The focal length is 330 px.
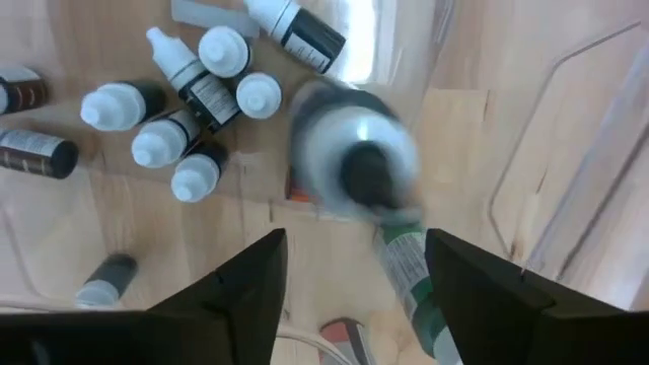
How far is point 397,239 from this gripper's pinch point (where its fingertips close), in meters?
0.081

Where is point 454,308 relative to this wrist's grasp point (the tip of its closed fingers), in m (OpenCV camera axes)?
(0.024, 0.015, -0.023)

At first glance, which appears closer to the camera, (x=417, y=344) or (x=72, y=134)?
(x=72, y=134)

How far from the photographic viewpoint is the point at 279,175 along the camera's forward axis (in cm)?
18.3

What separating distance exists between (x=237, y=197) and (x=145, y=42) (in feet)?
0.288

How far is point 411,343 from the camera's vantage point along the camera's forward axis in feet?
0.804

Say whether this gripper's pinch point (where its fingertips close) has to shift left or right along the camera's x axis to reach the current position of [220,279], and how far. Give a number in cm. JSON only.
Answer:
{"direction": "left", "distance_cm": 3.3}

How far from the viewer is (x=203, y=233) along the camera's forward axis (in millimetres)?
190

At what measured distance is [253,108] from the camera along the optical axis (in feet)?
0.422

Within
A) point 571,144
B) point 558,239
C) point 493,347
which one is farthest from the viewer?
point 558,239

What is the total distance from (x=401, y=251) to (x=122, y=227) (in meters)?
0.155

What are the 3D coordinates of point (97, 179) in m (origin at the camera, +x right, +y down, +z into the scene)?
(-0.120, -0.002, 0.171)

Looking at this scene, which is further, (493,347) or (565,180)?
(565,180)

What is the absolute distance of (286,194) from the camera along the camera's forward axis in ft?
0.615

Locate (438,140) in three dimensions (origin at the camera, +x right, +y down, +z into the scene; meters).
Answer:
(0.065, -0.025, 0.188)

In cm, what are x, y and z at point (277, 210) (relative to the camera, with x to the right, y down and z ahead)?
(-2.8, 1.5, 19.1)

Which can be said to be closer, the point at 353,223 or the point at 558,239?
the point at 353,223

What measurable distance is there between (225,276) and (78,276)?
17.4cm

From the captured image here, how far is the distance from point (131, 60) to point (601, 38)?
245mm

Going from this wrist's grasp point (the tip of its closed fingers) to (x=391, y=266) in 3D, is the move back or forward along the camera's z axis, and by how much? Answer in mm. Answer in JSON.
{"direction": "forward", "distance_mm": 67}

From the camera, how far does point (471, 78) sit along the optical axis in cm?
17.7

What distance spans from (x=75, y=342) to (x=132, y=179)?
0.158 metres

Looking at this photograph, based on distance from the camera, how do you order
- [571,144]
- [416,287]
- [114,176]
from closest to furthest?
[416,287], [114,176], [571,144]

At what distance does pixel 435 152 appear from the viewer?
0.190 meters

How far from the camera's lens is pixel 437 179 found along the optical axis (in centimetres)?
19.7

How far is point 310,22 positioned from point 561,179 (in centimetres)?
18.5

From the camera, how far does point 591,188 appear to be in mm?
214
